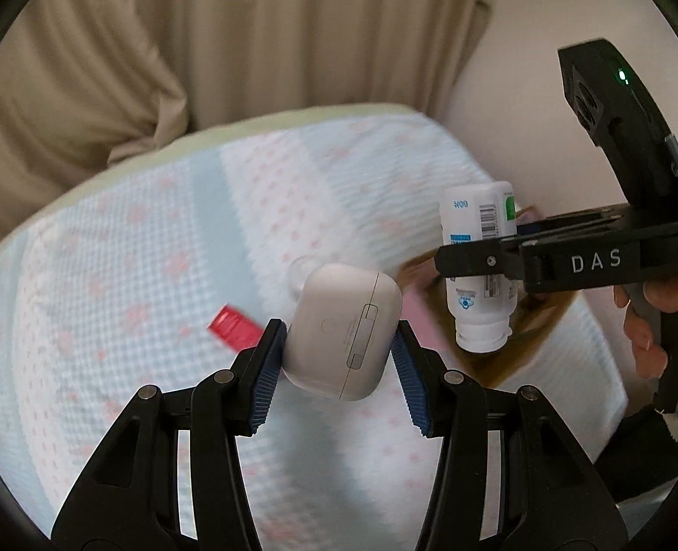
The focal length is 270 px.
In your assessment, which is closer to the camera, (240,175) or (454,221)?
(454,221)

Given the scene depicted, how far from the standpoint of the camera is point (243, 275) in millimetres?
347

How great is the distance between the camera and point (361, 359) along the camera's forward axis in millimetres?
100

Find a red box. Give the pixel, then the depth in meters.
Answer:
[234, 329], 0.276 meters

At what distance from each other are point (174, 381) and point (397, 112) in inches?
29.91

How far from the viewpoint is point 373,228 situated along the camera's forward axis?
1.353 ft

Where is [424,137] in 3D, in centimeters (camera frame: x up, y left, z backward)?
(33.8, -21.3, -57.6)

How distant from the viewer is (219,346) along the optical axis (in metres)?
0.295

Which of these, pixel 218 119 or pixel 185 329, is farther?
pixel 218 119

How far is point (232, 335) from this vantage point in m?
0.273

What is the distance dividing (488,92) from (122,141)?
94.7cm

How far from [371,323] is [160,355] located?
0.302m

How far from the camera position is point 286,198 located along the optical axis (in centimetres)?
42.4

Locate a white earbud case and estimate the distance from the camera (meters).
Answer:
(344, 329), 0.104 meters

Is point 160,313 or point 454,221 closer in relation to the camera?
point 454,221

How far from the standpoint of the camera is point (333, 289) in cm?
11.4

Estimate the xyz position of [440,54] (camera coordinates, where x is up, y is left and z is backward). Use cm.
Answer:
(62.1, -29.0, -52.5)

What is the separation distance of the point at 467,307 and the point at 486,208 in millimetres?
56

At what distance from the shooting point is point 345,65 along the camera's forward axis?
1.784 feet
